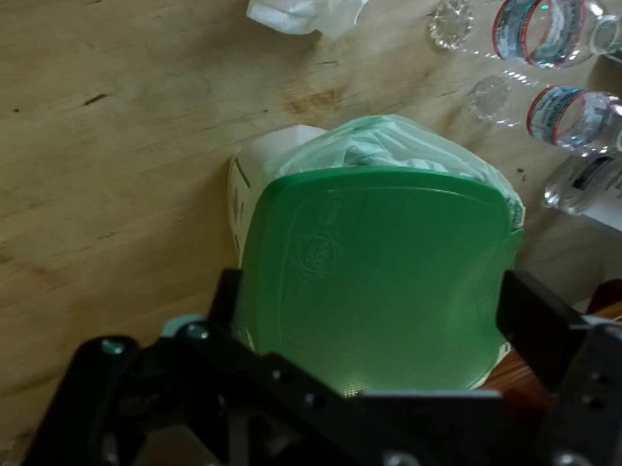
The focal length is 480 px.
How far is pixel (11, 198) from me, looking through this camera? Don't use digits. Four hundred thirty-two millimetres
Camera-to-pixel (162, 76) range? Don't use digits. Four hundred thirty-seven millimetres
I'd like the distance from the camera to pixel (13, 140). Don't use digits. Four hundred twelve millimetres
